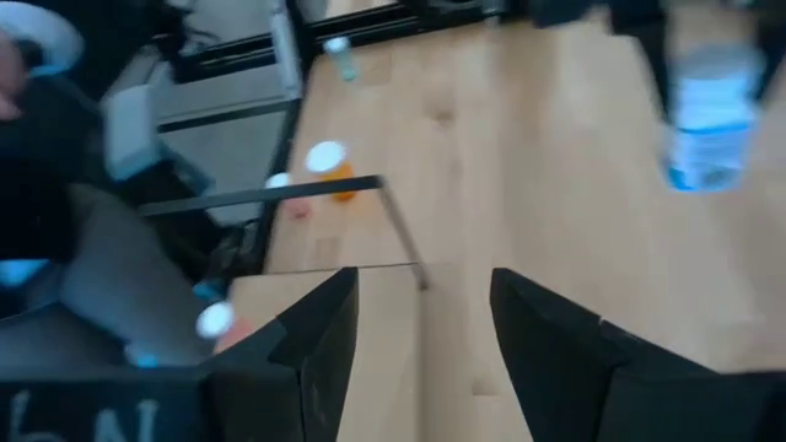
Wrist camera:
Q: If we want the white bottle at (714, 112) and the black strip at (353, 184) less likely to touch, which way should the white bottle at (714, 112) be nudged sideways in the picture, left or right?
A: right
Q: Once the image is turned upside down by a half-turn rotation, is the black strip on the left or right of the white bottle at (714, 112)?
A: right
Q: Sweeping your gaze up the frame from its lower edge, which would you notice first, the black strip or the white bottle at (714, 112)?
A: the black strip
